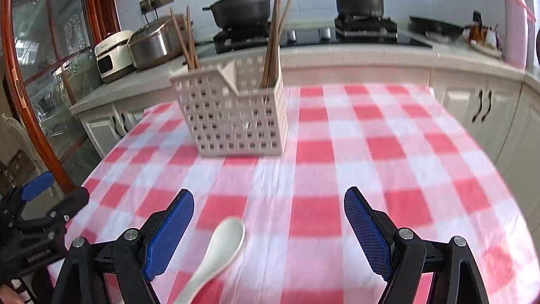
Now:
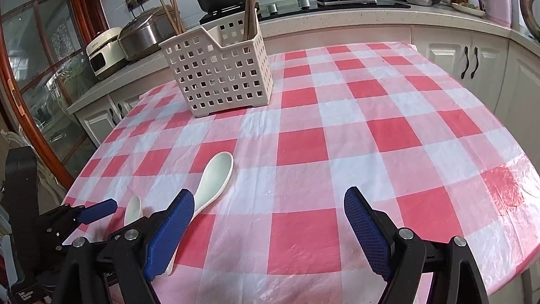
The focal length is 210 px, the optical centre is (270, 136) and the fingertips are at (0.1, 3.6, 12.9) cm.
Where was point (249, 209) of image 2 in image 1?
[259, 282]
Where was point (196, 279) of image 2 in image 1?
out of view
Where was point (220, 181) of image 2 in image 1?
[229, 251]
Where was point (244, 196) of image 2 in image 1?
[254, 266]
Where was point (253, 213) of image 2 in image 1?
[263, 287]
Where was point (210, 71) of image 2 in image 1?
[223, 115]
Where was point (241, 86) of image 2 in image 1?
[256, 135]
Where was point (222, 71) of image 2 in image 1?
[236, 117]
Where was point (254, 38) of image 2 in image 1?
[275, 87]
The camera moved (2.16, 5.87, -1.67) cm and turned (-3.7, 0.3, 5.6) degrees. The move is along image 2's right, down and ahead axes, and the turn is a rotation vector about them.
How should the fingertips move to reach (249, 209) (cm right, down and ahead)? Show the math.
Same point in image 1: (259, 282)
Lens distortion: too large to triangulate
Depth by eye ~ 19.0 cm
Right of the camera ~ -2.0 cm
Down from the camera ~ 6.9 cm
Offset = (right, down, depth) - fingertips = (-2.0, 6.9, 19.0) - (0.1, 3.6, 12.9) = (-2.1, 3.3, 6.1) cm
Between the fingers? no
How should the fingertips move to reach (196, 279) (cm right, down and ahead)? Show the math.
Same point in image 1: out of view, so can't triangulate
Depth by eye ~ 14.0 cm
Right of the camera ~ -6.3 cm
Down from the camera ~ 12.1 cm
Offset = (right, down, depth) - fingertips = (-6.3, 12.1, 14.0) - (0.1, 3.6, 12.9) = (-6.4, 8.5, 1.1) cm
Between the fingers? no
